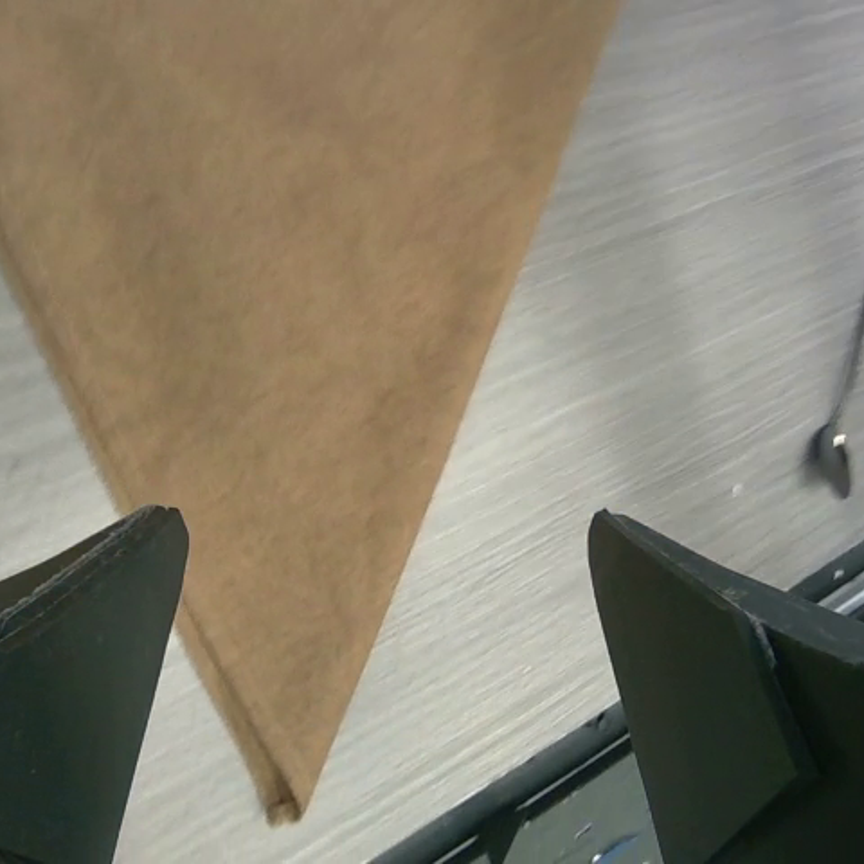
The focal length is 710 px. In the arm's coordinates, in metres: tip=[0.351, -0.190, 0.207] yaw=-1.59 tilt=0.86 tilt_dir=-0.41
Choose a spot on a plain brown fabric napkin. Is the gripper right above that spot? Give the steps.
Plain brown fabric napkin: pixel (258, 211)
Going straight down, the gripper lands at: (216, 436)
Error right in the image ≈ 0.020 m
Error up in the image ≈ 0.102 m
Image right, in the arm's axes = (cos(yaw), sin(yaw)) = (cos(-1.59), sin(-1.59)) = (-0.019, -1.000)
Image up, in the arm's axes = (-sin(yaw), cos(yaw)) = (1.000, -0.019)
Move = error right * image right + error up * image up = 0.020 * (-0.019, -1.000) + 0.102 * (1.000, -0.019) = (0.102, -0.022) m
New position = tip + move = (0.351, -0.190) + (0.102, -0.022) = (0.453, -0.212) m
Distance to move = sqrt(0.102^2 + (-0.022)^2) = 0.104 m
Lined up (within 0.02 m)? 0.104 >= 0.02, so no
